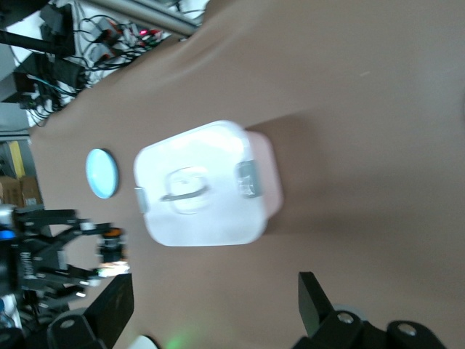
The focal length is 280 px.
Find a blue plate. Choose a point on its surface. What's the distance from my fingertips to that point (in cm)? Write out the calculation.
Where the fingertips would meet: at (215, 278), depth ≈ 16.4 cm
Blue plate: at (100, 163), depth ≈ 103.3 cm
Forward = object depth − fingertip depth = 103.3 − 16.4 = 86.9 cm
Right of the fingertips ≈ -48.2 cm
Down from the fingertips ≈ -10.3 cm
Straight-line distance = √(forward² + right² + down²) = √(86.9² + (-48.2)² + (-10.3)²) = 99.9 cm
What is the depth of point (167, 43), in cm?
77.0
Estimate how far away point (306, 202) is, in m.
0.605
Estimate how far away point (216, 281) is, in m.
0.791
